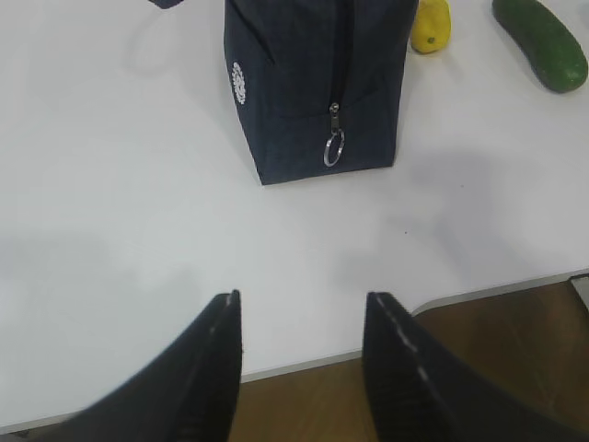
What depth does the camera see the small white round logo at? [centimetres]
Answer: 40.2
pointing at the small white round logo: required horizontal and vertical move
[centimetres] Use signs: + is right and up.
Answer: -5.5, 3.8
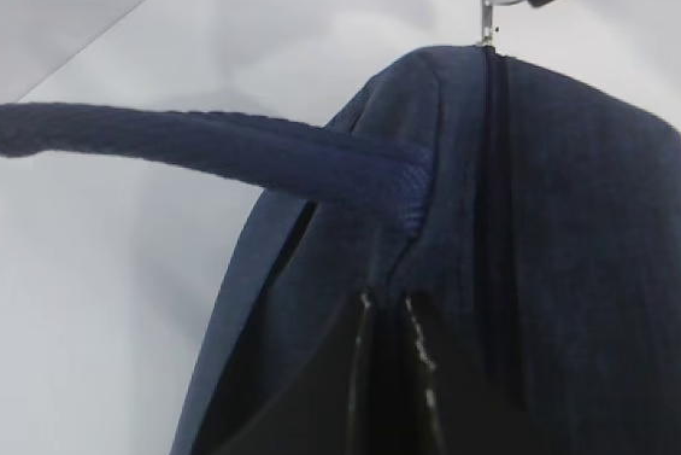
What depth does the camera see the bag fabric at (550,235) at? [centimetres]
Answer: 13.1
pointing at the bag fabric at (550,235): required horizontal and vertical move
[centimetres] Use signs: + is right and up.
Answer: 3.6, 1.4
